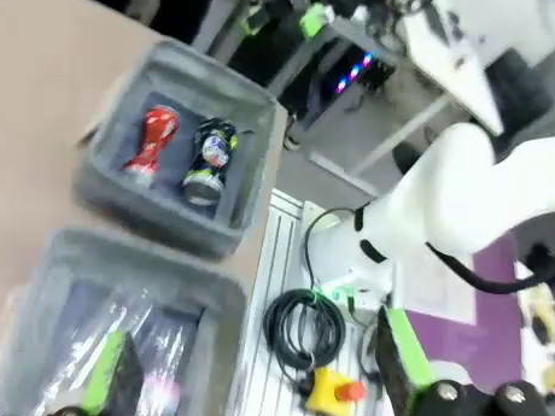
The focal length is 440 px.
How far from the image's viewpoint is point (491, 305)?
0.95 meters

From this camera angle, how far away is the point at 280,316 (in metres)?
0.75

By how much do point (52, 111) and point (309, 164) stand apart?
193.9cm

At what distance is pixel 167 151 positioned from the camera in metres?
0.62

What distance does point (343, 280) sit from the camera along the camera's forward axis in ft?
2.65

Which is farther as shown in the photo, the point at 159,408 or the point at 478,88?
the point at 478,88

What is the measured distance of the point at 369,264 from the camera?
2.521ft

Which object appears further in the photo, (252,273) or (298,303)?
(298,303)

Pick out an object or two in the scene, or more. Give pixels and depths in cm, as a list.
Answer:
- red can (153, 140): 57.2 cm
- basket (112, 192): 47.9 cm
- black can (210, 156): 61.3 cm

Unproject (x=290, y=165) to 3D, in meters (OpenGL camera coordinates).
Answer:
(0.069, 0.224, -2.322)

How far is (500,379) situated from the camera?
32.85 inches

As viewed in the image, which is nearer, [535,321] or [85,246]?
[85,246]

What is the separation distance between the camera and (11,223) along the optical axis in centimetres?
45.1

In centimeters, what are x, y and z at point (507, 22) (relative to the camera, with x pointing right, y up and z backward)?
(174.7, 138.1, -277.1)

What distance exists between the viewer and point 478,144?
637mm

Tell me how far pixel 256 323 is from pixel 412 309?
36.0 cm

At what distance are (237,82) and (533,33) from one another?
3.18 m

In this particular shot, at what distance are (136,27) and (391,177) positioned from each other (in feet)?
7.69
